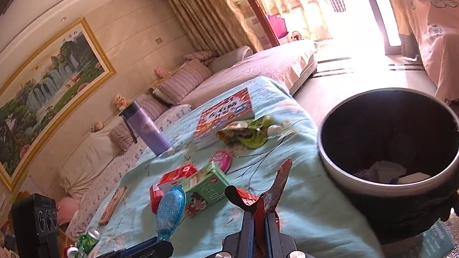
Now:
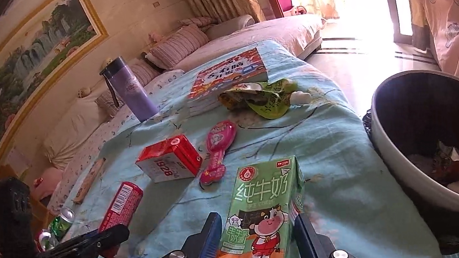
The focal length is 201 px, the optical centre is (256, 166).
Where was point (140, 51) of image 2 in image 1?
[147, 87]
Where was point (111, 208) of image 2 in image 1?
moved
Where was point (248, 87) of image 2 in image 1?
[238, 125]
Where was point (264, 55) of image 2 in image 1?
[255, 93]
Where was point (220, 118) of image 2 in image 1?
[219, 150]
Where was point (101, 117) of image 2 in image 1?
[114, 151]
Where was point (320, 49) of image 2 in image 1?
[317, 72]
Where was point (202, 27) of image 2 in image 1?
[204, 60]
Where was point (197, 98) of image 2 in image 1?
[201, 135]
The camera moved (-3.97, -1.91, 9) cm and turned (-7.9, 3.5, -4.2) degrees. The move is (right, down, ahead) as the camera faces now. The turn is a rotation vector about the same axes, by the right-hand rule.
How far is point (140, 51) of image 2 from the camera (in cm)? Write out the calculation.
Match in image 1: (147, 87)
Lens distortion: too large to triangulate
Depth by eye ≈ 186.7 cm
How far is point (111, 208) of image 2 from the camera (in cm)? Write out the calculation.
Match in image 1: it moved, so can't triangulate
Depth by eye ≈ 16.6 cm
